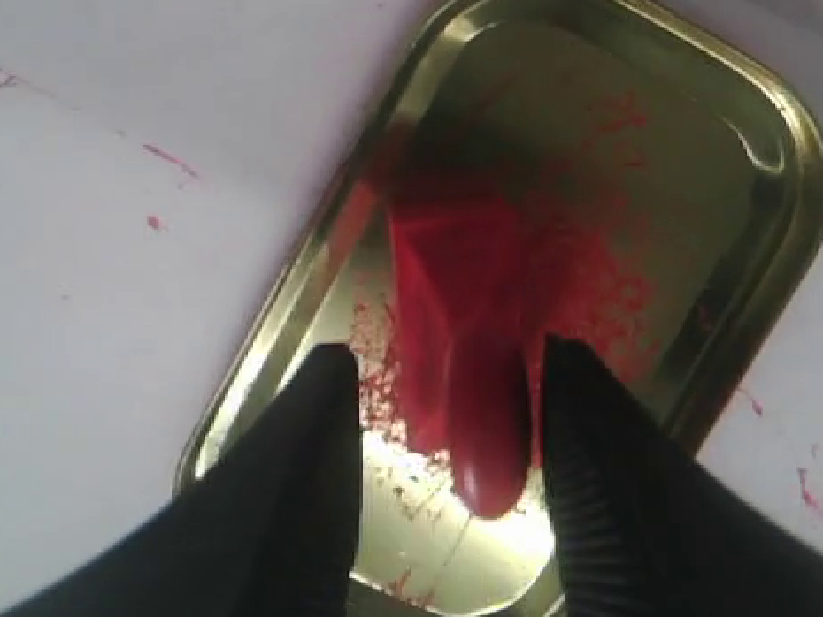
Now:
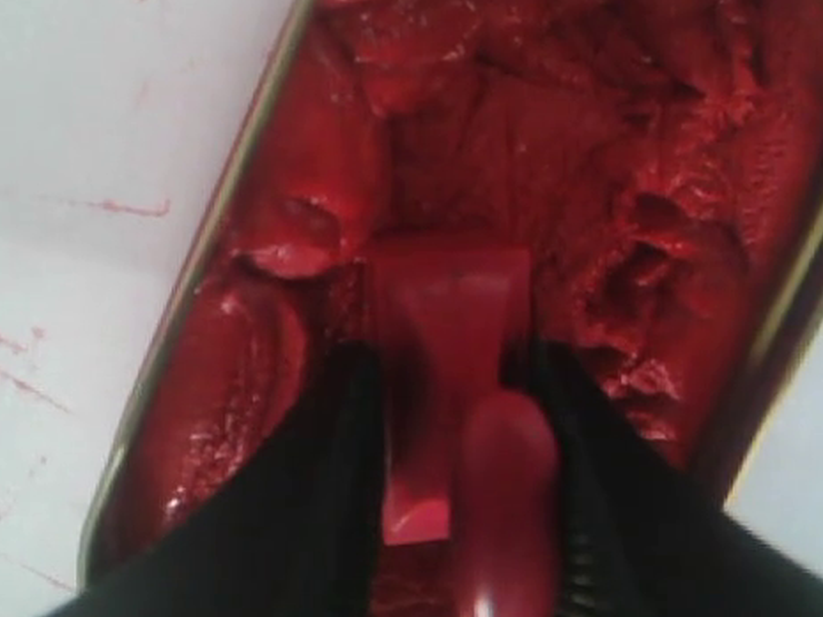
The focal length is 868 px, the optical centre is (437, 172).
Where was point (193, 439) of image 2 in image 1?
out of view
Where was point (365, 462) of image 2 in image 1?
on the gripper
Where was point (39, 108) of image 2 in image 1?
out of view
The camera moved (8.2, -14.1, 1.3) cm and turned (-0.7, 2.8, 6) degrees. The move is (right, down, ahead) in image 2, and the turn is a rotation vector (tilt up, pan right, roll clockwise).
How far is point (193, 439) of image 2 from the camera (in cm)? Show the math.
Match in image 1: out of view, so can't triangulate
Depth ≈ 12.8 cm
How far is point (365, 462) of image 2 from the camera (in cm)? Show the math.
Match in image 1: it moves with the camera, so can't triangulate
Depth ≈ 8.5 cm
